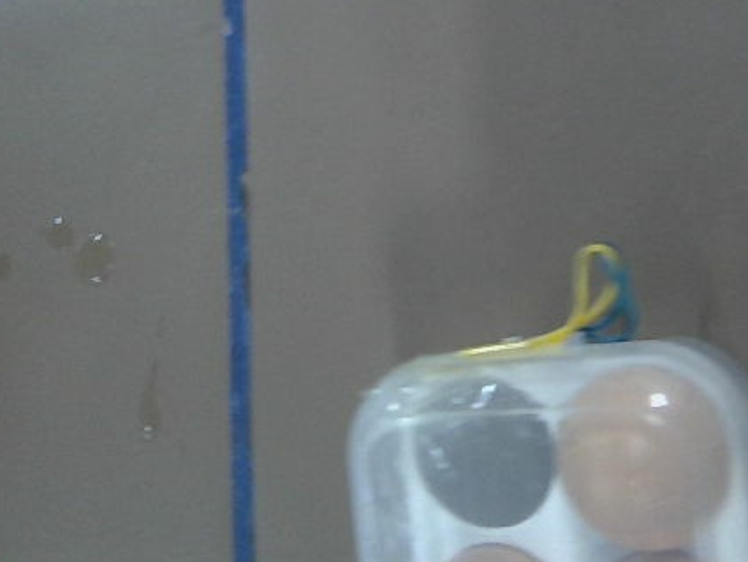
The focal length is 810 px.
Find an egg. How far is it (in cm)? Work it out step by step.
Location: (641, 444)
Opposite edges: (644, 367), (644, 550)
Size in the image = 550 - 367 = 183 px
Actual size ≈ 4.3 cm
Depth = focal length * actual size / size in the image = 810 * 4.3 / 183 = 19.0 cm
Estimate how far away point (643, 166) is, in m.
0.25
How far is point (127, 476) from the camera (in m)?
0.33
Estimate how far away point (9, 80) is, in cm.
37.2
